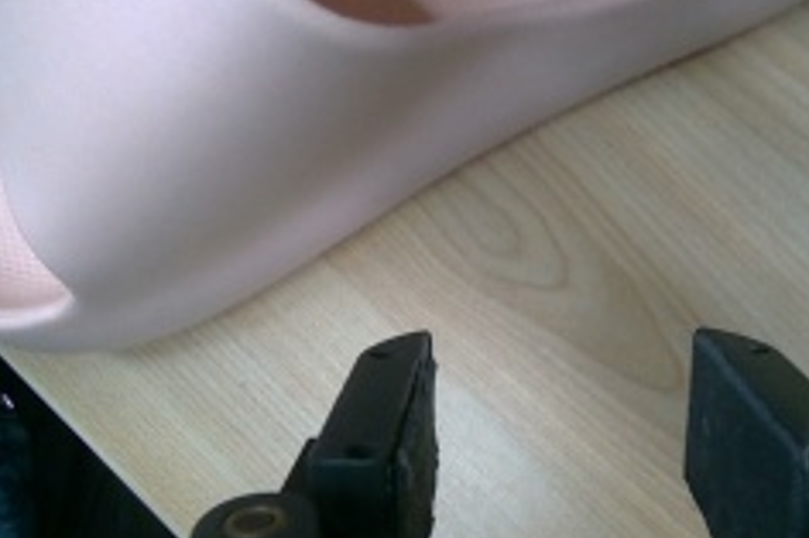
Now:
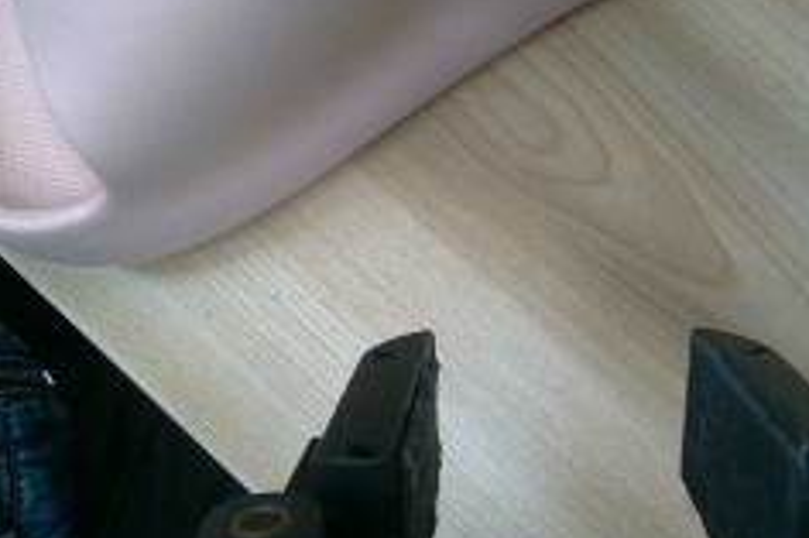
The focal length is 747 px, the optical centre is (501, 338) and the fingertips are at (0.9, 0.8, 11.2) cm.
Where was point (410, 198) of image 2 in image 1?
[375, 295]
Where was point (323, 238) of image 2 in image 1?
[291, 330]
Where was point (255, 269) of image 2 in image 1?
[223, 356]
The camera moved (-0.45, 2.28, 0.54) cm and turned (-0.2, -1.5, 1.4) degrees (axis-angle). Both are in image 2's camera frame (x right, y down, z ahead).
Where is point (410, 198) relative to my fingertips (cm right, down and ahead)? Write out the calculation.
Match in image 1: (375, 295)
Lens distortion: small
With the camera's turn undone = (375, 295) rotated by (0.2, 1.5, -1.4) degrees = (394, 295)
Shift in y = 295 - 198 = 97 px
Pixels from centre = 295 - 338 = -43 px
Depth = (focal length · move down - pixels from centre · move ahead) / shift = (747 · 2.28 - (-43) · 0.54) / 97 = (1703.16 - (-23.22)) / 97 = 1726.38 / 97 = 17.8 cm
Right of the camera = (x - centre x) · depth / focal length = (410 - 501) · 17.8 / 747 = -2.2 cm
Down from the camera = (y - centre y) · depth / focal length = (198 - 338) · 17.8 / 747 = -3.3 cm
From the fingertips = (right, down, depth) - fingertips = (-2.2, -3.3, 17.8) - (0.9, 0.8, 11.2) = (-3.1, -4.1, 6.6) cm
Between the fingers? no
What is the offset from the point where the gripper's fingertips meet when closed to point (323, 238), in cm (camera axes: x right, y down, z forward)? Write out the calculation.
Match in image 1: (291, 330)
Lens distortion: small
With the camera's turn undone = (291, 330) rotated by (0.2, 1.5, -1.4) degrees = (312, 332)
Shift in y = 332 - 238 = 94 px
Pixels from centre = 332 - 338 = -6 px
Depth = (focal length · move down - pixels from centre · move ahead) / shift = (747 · 2.28 - (-6) · 0.54) / 94 = (1703.16 - (-3.24)) / 94 = 1706.4 / 94 = 18.2 cm
Right of the camera = (x - centre x) · depth / focal length = (323 - 501) · 18.2 / 747 = -4.3 cm
Down from the camera = (y - centre y) · depth / focal length = (238 - 338) · 18.2 / 747 = -2.4 cm
From the fingertips = (right, down, depth) - fingertips = (-4.3, -2.4, 18.2) - (0.9, 0.8, 11.2) = (-5.2, -3.2, 7.0) cm
Between the fingers? no
